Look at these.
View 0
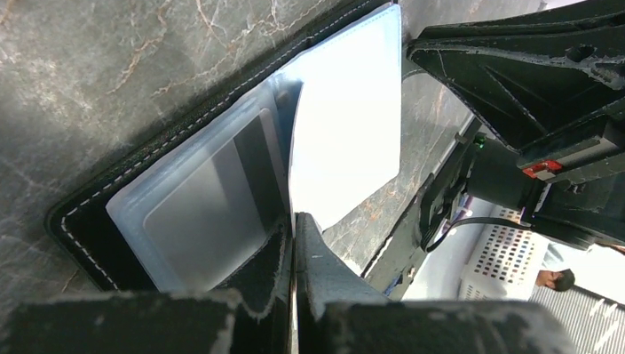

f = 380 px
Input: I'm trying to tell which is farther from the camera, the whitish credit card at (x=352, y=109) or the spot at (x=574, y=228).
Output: The spot at (x=574, y=228).
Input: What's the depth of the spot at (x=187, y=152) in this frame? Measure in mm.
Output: Approx. 107mm.
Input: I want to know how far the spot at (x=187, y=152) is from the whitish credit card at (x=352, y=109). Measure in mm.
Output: Approx. 85mm.
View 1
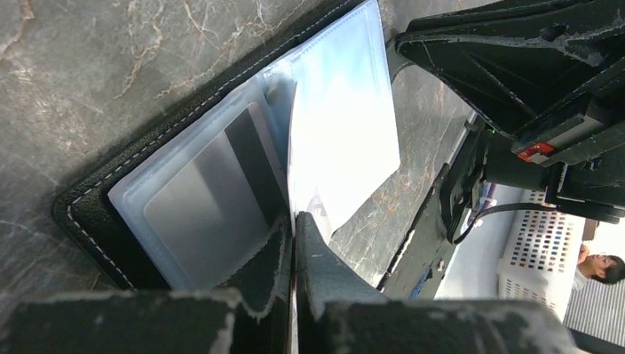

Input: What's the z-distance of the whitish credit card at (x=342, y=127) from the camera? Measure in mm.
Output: Approx. 172mm.
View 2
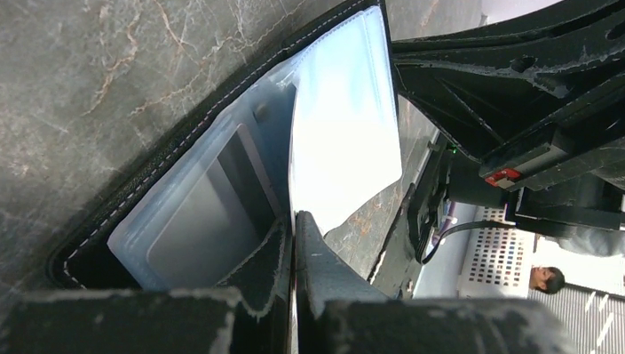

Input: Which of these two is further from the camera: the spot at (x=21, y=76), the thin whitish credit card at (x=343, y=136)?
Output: The thin whitish credit card at (x=343, y=136).
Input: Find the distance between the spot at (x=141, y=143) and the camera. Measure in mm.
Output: Approx. 99mm.
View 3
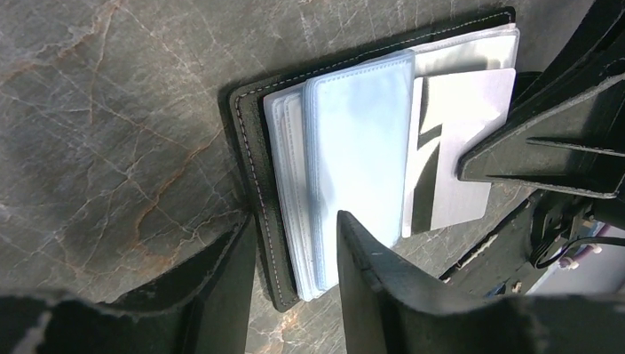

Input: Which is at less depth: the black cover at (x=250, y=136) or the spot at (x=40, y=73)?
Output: The spot at (x=40, y=73).
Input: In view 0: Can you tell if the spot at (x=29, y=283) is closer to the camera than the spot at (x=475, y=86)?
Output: Yep.
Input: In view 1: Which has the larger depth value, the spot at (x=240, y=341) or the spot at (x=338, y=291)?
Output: The spot at (x=338, y=291).
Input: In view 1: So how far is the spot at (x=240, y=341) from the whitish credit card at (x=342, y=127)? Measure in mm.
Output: Approx. 140mm.
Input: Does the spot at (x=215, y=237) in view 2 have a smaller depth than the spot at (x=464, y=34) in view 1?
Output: Yep.
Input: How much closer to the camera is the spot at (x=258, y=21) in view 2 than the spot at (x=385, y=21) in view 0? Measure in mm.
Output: 28mm.
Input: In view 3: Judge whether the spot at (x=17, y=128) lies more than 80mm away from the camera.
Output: Yep.
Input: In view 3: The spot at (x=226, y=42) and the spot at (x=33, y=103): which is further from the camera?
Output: The spot at (x=226, y=42).
